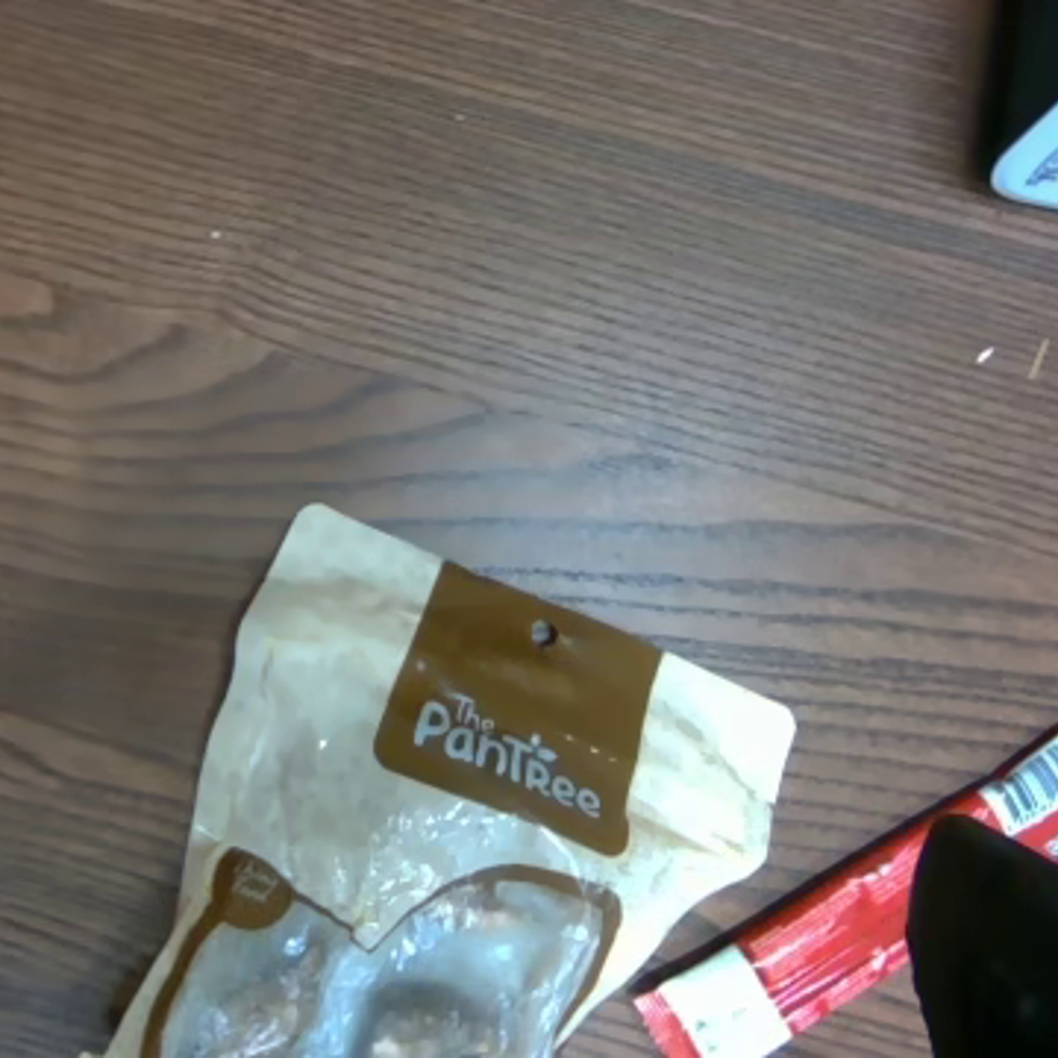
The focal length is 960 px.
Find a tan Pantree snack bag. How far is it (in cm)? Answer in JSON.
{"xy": [462, 780], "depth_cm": 24.5}
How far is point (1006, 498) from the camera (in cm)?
28.8
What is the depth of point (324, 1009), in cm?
25.5
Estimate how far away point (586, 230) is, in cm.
29.0
